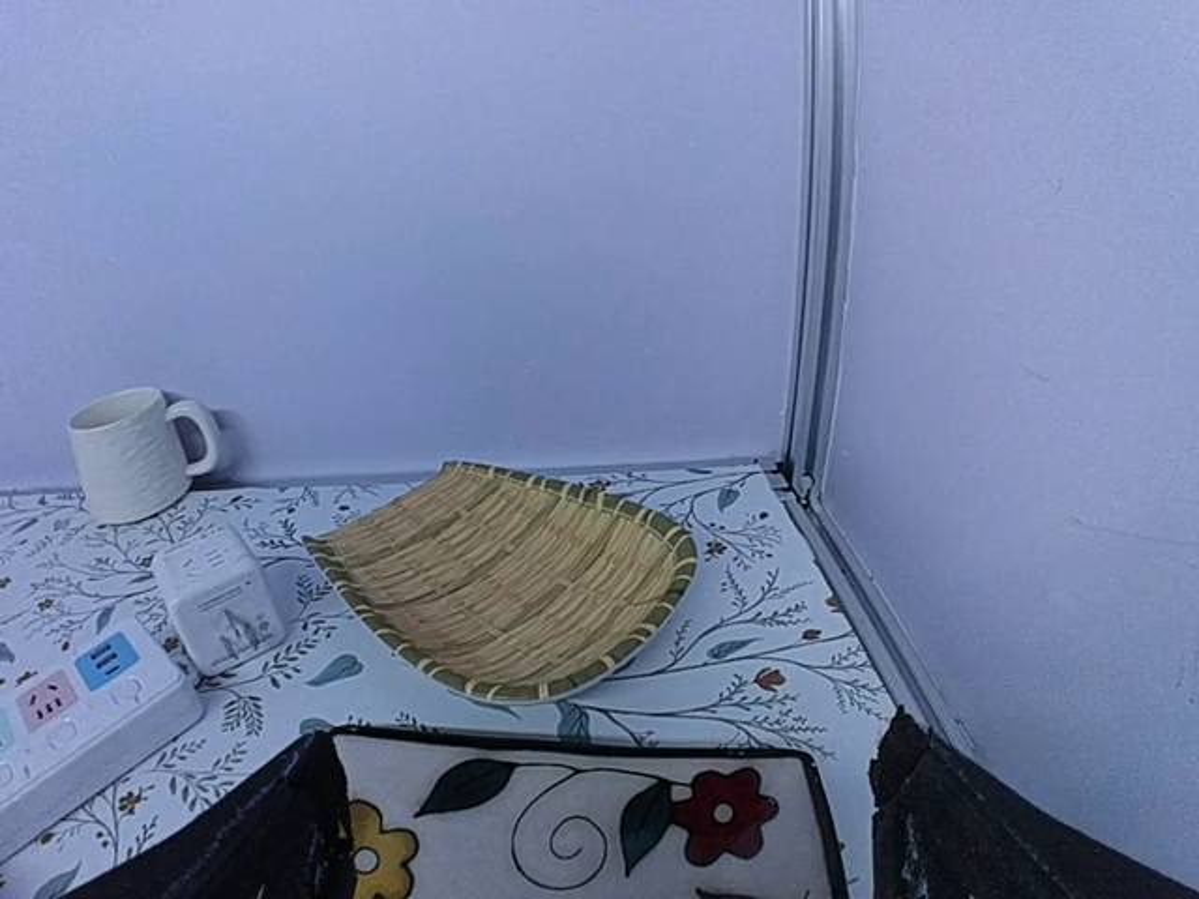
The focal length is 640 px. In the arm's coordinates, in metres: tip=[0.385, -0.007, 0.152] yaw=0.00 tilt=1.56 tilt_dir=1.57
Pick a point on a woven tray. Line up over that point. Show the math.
Woven tray: at (514, 581)
Going straight down, the gripper lands: below the picture
Offset right in the picture ≈ -0.056 m
Offset up in the picture ≈ 0.227 m
Picture right, in the arm's axes = (cos(yaw), sin(yaw)) = (cos(0.00), sin(0.00)) = (1.000, 0.000)
Picture up, in the arm's axes = (-sin(yaw), cos(yaw)) = (0.000, 1.000)
Move = offset right * picture right + offset up * picture up = -0.056 * (1.000, 0.000) + 0.227 * (0.000, 1.000) = (-0.056, 0.227) m
Goal = tip + move = (0.385, -0.007) + (-0.056, 0.227) = (0.329, 0.220) m
Distance to move = sqrt((-0.056)^2 + 0.227^2) = 0.234 m
Lined up to begin with (within 0.02 m)? 0.234 >= 0.02, so no
